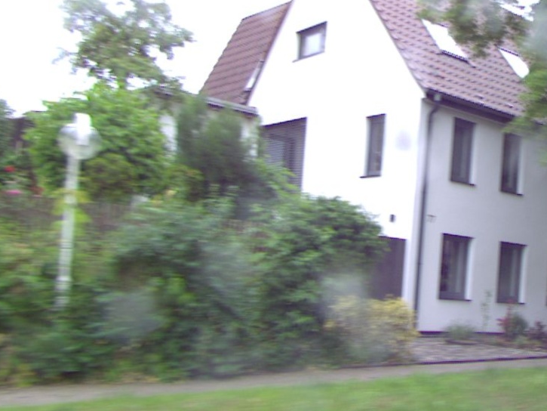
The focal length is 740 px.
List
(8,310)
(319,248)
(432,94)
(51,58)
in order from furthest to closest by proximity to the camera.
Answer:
(51,58)
(432,94)
(319,248)
(8,310)

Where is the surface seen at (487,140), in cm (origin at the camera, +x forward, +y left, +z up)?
(1692, -500, 150)

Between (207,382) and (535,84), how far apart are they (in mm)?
5134

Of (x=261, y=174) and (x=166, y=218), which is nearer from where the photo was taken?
(x=166, y=218)

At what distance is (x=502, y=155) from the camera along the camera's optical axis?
17834 mm

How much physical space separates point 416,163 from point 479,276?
3.15 metres

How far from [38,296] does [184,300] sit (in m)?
1.62

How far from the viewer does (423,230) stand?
625 inches

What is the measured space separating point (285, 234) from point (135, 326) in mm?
2399

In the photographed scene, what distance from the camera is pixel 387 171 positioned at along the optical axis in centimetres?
1633

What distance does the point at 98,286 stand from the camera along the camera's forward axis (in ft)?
32.1

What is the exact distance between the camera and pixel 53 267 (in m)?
9.73

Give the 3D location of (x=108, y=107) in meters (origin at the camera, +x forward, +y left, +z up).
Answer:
(14.64, 2.92, 1.69)

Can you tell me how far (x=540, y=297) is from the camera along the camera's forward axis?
703 inches

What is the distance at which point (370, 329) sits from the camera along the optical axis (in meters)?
11.2

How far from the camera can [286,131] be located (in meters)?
20.5

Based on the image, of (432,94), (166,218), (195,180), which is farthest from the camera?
(432,94)

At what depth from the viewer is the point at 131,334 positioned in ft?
32.4

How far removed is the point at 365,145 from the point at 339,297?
5.81 metres

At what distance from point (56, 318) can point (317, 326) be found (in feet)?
11.1

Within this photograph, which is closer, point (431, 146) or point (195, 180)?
point (195, 180)

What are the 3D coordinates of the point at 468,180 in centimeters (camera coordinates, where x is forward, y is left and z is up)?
(1653, -442, 58)
